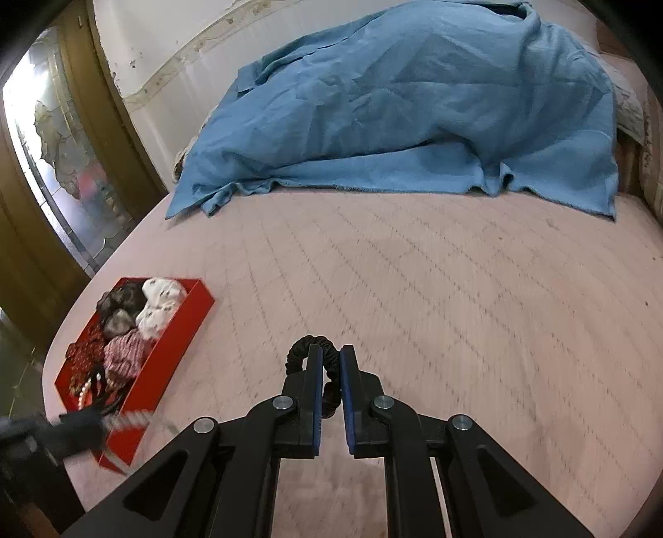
Input: Give me the range from the camera to point <391, 74>. [m]
Output: 0.277
Input: Point <186, 418> is it farther from camera than the black scrunchie @ <297, 351>? True or false?
Output: true
Input: From the camera's viewpoint, is point <517, 255> closer in than point <439, 167>? True or false?
Output: true
Input: Tell me the distance from the camera to point <146, 354>. [m]
Output: 0.228
Input: Could you estimate how far point <194, 304> is from the camera? [m]
Output: 0.252
